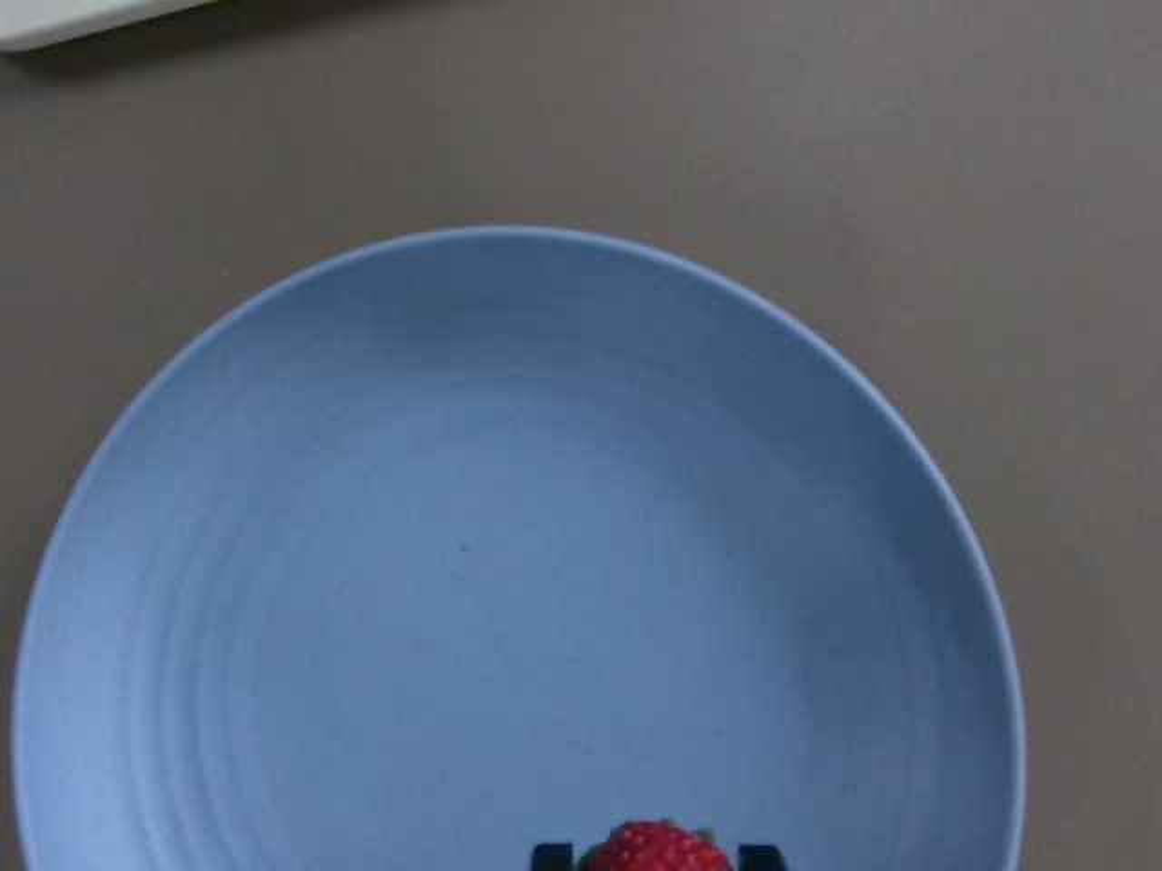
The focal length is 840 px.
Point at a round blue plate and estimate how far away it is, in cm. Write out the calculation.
Location: (511, 581)
Edge pixels: (48, 548), (979, 548)
Span in pixels = 979 − 48 = 931 px
Physical span ≈ 21.3 cm
Depth = focal length × physical span / span in pixels = 840 × 21.3 / 931 = 19.2 cm
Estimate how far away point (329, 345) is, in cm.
21.2
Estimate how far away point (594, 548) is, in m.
0.21
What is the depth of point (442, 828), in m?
0.21
